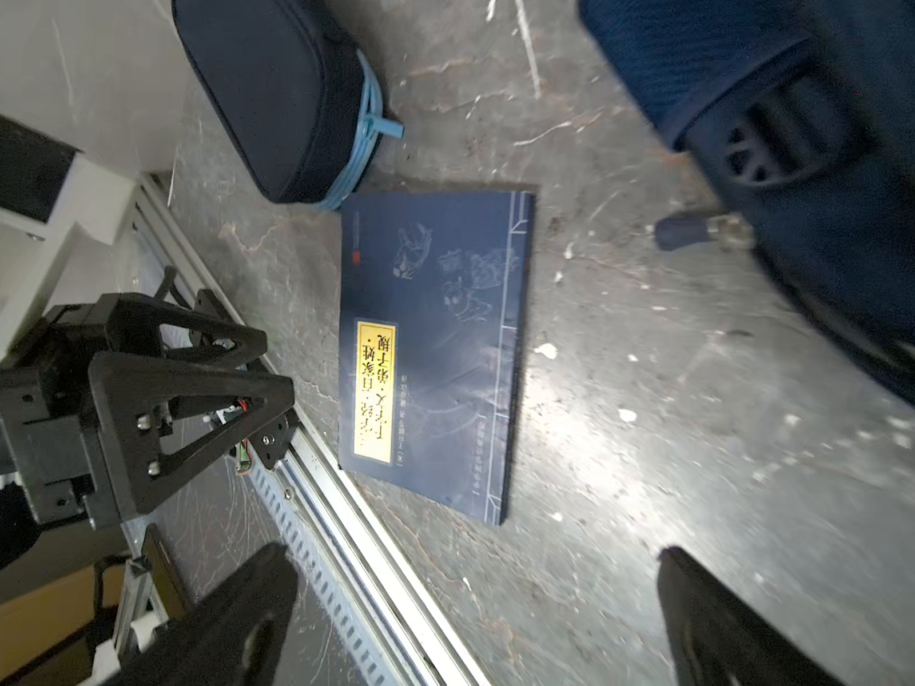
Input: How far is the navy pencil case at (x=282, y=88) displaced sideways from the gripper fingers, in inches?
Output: 5.3 left
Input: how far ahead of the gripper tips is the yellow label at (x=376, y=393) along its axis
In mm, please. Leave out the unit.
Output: 159
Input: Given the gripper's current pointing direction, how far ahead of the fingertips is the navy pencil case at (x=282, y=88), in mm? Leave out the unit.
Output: 235
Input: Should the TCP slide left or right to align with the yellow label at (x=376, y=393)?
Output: left
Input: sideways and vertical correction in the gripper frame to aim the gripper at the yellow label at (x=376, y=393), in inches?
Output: 2.9 left, 2.3 down
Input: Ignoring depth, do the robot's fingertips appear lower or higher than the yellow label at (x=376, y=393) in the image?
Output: lower
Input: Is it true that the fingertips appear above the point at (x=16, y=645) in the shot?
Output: yes
